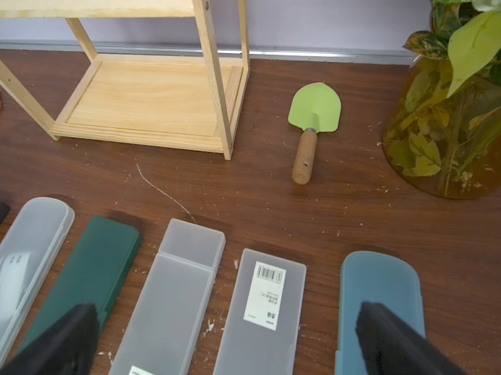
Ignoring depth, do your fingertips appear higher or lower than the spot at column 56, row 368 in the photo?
Higher.
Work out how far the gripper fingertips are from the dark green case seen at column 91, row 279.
293 mm.
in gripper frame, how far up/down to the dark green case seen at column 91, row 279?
Down 179 mm.
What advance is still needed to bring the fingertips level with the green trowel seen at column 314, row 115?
353 mm.
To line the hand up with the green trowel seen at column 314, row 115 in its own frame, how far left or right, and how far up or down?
Right 146 mm, then down 46 mm.
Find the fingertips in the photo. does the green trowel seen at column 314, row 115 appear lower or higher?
Higher.
